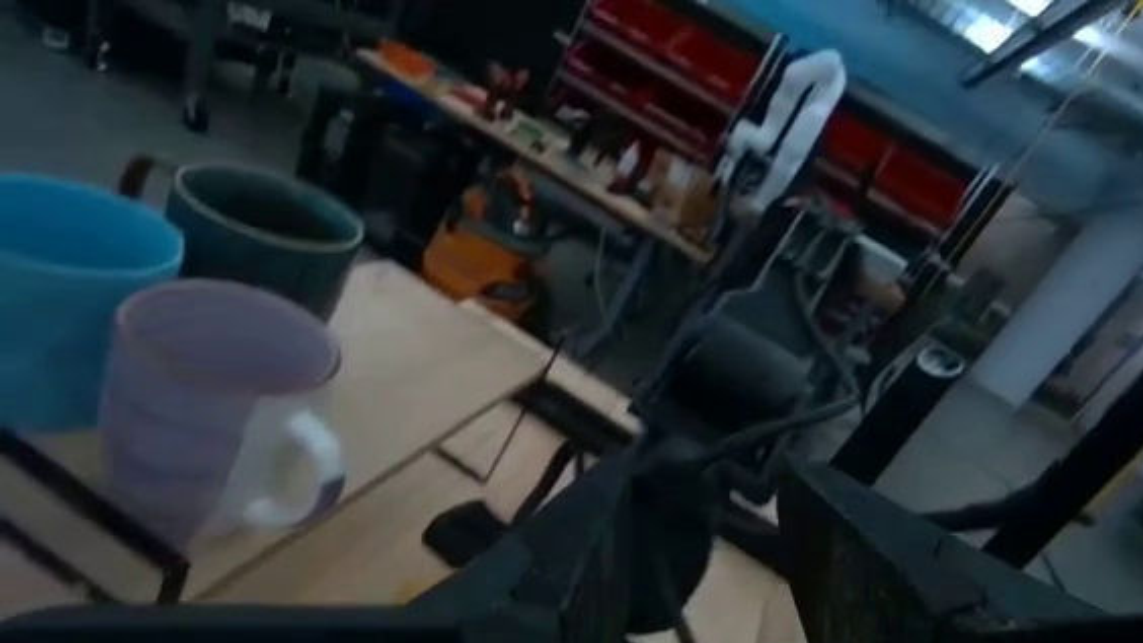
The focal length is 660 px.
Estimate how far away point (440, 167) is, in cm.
281.4
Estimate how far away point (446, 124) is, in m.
2.98
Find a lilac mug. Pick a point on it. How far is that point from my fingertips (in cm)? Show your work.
Where the fingertips would meet: at (713, 486), depth ~ 11.0 cm
Lilac mug: at (223, 358), depth ~ 31.7 cm
Forward = object depth - fingertip depth = 31.7 - 11.0 = 20.7 cm
Right of the fingertips ~ -21.9 cm
Down from the fingertips ~ -2.5 cm
Total distance = sqrt(forward**2 + right**2 + down**2) = sqrt(20.7**2 + (-21.9)**2 + (-2.5)**2) = 30.2 cm
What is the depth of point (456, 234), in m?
2.62
